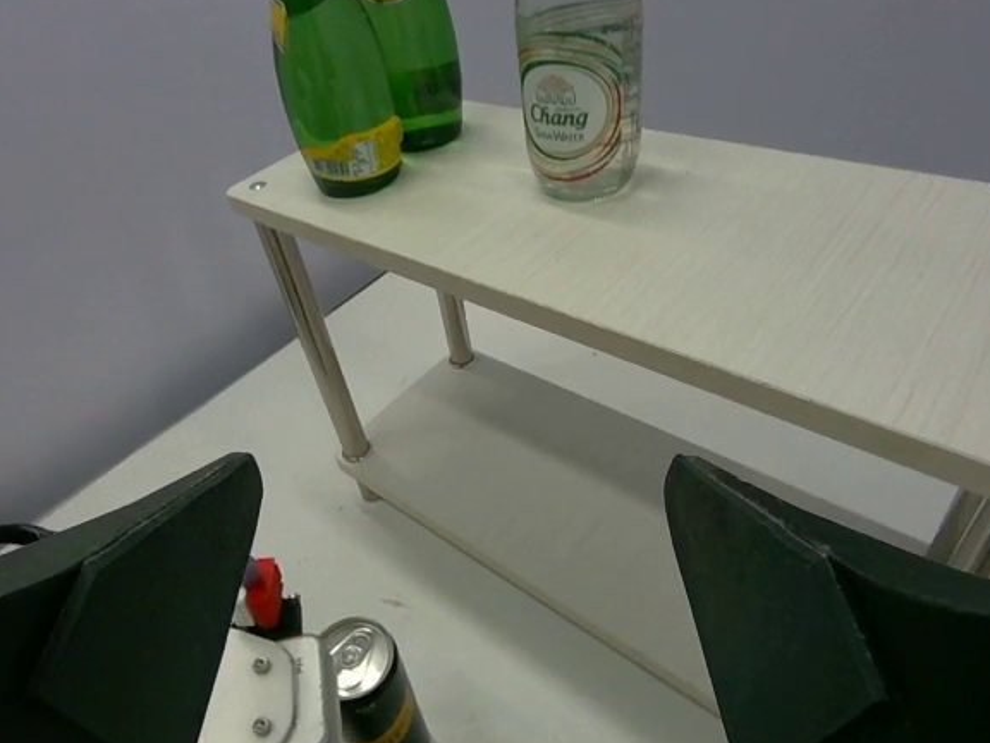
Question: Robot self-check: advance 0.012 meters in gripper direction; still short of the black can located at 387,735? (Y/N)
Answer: Y.

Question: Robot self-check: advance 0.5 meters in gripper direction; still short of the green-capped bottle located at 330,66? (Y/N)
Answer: N.

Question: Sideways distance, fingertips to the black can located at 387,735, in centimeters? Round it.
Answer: Left 5 centimeters.

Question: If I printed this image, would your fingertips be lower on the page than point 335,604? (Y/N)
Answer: N.

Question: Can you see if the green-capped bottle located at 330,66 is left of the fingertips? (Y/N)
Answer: Y.

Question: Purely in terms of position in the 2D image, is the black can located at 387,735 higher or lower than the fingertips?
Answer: Lower.

